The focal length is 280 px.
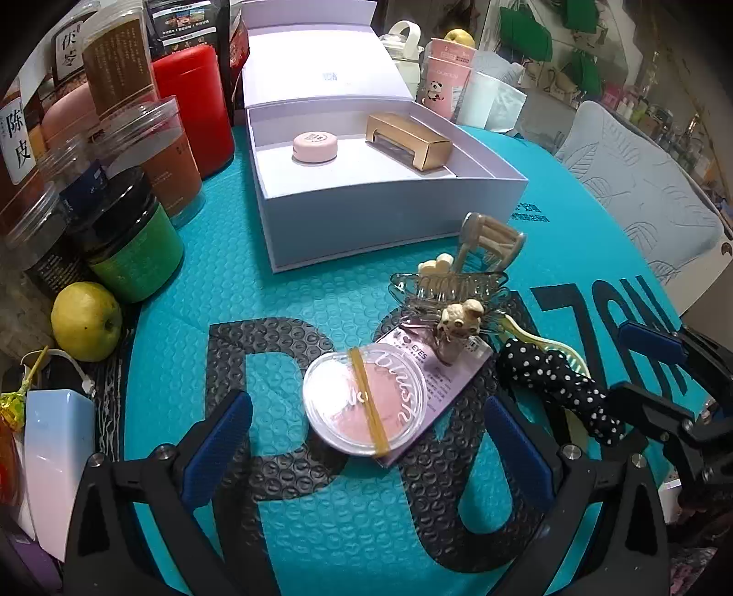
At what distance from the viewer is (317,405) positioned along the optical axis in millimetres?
112

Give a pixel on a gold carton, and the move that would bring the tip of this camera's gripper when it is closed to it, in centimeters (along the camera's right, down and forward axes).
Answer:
(410, 140), offset (4.9, -21.9, 13.3)

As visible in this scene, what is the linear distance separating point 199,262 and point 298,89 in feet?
0.82

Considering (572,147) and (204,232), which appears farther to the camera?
(572,147)

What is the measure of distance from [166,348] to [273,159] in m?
0.23

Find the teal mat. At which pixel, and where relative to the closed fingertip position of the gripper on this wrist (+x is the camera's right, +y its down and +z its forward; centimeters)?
(367, 541), offset (0.1, 7.3, -3.2)

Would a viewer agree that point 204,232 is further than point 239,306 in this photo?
Yes

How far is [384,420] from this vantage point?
0.11 meters

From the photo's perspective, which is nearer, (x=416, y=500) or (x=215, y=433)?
(x=215, y=433)

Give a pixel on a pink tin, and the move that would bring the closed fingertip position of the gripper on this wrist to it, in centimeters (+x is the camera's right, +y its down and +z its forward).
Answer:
[315,147], offset (-5.1, -20.2, 12.1)

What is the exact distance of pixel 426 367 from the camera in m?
0.14

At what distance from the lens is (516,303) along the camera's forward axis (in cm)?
19.2

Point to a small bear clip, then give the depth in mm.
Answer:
(458, 321), 118 mm

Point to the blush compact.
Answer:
[362,408]

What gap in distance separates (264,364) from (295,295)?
0.05 metres

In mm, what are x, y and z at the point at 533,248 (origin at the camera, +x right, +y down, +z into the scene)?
(165, -60, 235)

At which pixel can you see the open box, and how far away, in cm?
[390, 216], 18.2 cm

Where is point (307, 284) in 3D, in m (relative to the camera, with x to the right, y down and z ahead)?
(-0.038, -0.017, 0.180)

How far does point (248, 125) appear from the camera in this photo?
0.685 ft

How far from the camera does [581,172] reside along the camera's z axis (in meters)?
0.43

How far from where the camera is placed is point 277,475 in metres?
0.11

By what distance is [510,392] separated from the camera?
15.2 cm
